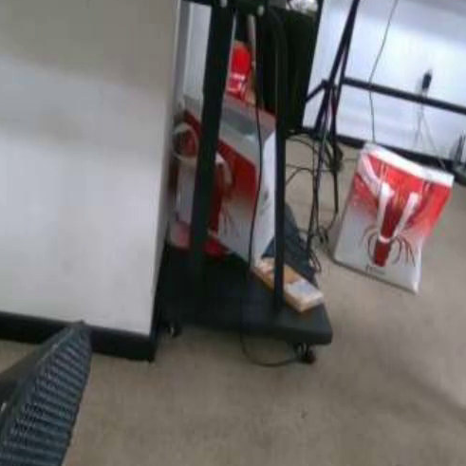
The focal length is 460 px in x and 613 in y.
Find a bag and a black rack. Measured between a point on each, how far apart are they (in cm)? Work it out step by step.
Bag: pixel (397, 196), depth: about 141.7 cm
Black rack: pixel (207, 291), depth: about 108.8 cm
Difference in the image plane: about 59.6 cm
Depth difference = 141.7 - 108.8 = 32.9 cm
Straight-line distance = sqrt(difference in the image plane^2 + depth difference^2) = sqrt(59.6^2 + 32.9^2) = 68.1 cm
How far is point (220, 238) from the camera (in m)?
1.185
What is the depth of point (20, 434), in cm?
8.2
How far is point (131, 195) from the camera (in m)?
0.860
